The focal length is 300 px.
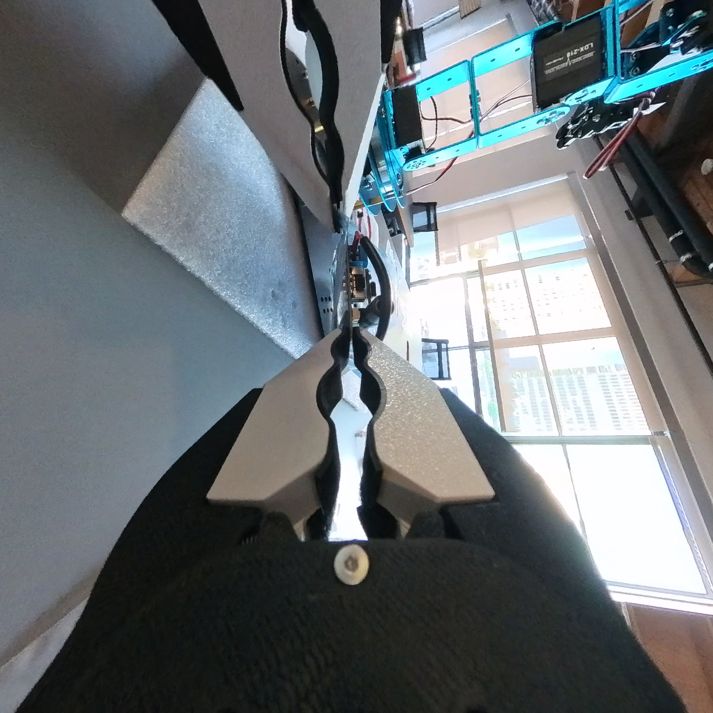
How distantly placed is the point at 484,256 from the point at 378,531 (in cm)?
483.4

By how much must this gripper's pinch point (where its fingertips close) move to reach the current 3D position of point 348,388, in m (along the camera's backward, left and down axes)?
(-0.155, 0.007, 0.046)

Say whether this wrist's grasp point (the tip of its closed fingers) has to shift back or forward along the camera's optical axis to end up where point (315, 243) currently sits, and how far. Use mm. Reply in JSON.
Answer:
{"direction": "forward", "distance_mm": 101}

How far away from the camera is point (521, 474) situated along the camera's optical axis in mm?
69

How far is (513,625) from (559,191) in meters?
5.639

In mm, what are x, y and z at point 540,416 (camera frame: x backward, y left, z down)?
(-3283, -2015, 654)

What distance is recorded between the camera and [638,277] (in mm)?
3258

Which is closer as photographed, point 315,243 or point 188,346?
point 188,346

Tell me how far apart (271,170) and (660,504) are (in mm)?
3900

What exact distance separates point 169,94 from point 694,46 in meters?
0.325

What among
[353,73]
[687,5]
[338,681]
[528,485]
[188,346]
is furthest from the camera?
[687,5]

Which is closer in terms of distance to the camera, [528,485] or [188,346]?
[528,485]

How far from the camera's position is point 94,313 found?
0.108 meters

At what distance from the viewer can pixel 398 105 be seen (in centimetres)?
23.8

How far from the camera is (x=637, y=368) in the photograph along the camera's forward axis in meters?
3.103

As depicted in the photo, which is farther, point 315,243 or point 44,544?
point 315,243

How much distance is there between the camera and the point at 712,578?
222.9 centimetres

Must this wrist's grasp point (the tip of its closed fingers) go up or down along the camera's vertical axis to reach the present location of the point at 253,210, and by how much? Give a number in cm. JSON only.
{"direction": "up", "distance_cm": 8.1}

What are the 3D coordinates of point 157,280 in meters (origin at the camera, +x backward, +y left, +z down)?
(-0.132, 0.088, -0.033)

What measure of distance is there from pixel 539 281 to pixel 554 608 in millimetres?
4733

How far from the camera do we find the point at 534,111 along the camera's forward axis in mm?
237

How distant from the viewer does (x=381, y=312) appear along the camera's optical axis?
0.474ft

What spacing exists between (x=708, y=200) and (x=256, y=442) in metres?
4.561

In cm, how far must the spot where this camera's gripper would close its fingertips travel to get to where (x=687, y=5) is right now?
30.4

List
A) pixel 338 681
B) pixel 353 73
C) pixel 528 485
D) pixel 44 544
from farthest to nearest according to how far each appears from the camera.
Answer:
1. pixel 353 73
2. pixel 44 544
3. pixel 528 485
4. pixel 338 681

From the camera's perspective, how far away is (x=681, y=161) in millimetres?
2974

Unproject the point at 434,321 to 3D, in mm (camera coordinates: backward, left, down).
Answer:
(-4308, -1126, -505)
